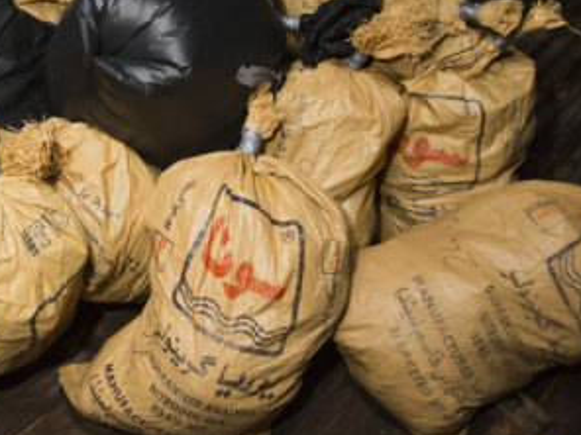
Estimate depth: the printed label on sack at x=242, y=277. (in mm) Answer: 1160mm
So how far away from us is the point at x=20, y=290 in this picture, in mm? Answer: 1183mm
please estimate depth for the yellow woven sack at x=505, y=289
(in mm) Answer: 1243mm
depth of the point at x=238, y=75
(in mm) Answer: 1322mm
What is the depth value of the point at x=26, y=273, in mm? Answer: 1186mm
Checking: how far is the point at x=269, y=326 from my camera right now, in mm? Answer: 1154mm
